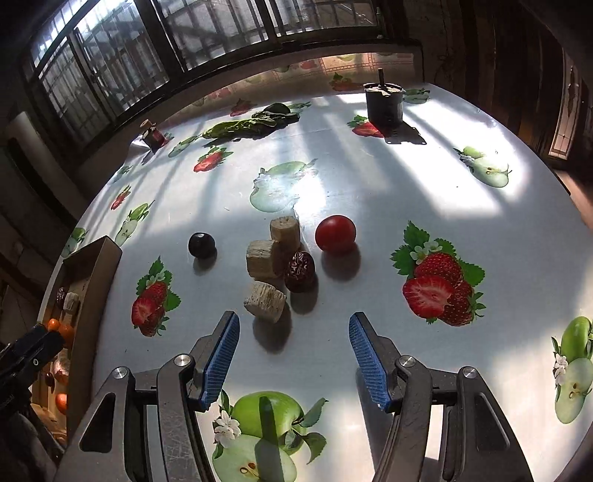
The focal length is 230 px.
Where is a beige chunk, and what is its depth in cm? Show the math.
Pixel: (264, 301)
Edges: (249, 294), (282, 310)
Size in the image = √((282 - 249)² + (310 - 294)²) = 37 px
Physical size ≈ 2.4 cm
Depth = focal length · physical size / size in the image = 230 · 2.4 / 37 = 14.9 cm
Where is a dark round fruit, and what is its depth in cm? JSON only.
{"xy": [200, 245], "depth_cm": 20.2}
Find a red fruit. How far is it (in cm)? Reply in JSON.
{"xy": [427, 293], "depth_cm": 13.9}
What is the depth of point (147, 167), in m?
0.450
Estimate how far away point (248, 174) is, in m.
0.278
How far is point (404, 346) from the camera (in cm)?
12.5
